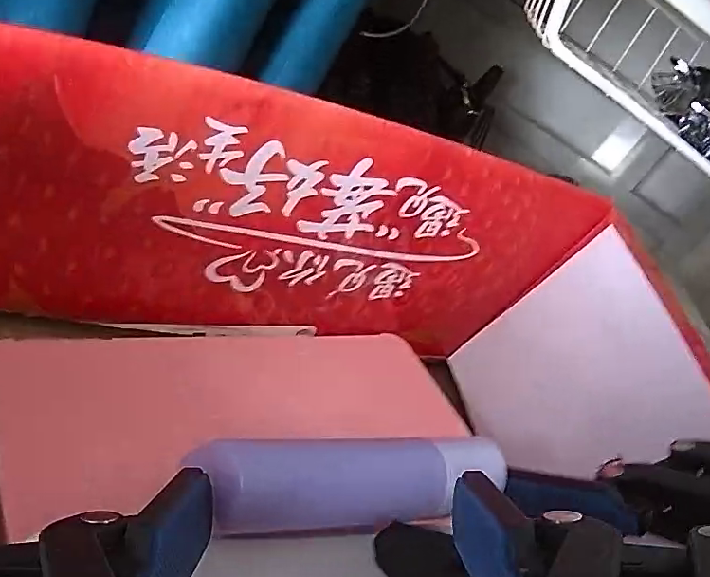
**Question:** Let me know the depth of point (315,426). In inches, please. Round it.
**Answer:** 10 in

**Question:** Let me know the depth of point (624,395). In inches, please. Round it.
**Answer:** 11 in

**Question:** Let me know the depth of point (255,495). In inches, please. Round it.
**Answer:** 6 in

**Question:** Let me know the depth of point (666,521). In inches, please. Round it.
**Answer:** 7 in

**Question:** Let me know the depth of point (232,130). In inches, please. Round it.
**Answer:** 9 in

**Question:** Let me know the depth of point (573,381). In inches, please. Round it.
**Answer:** 12 in

**Question:** What is the distance between the camera and point (537,237), in inches? Round it.
**Answer:** 12 in

**Question:** How far would I have to move to get from point (537,237) to point (255,495) in a straight line, in inches? Round it.
**Answer:** 8 in

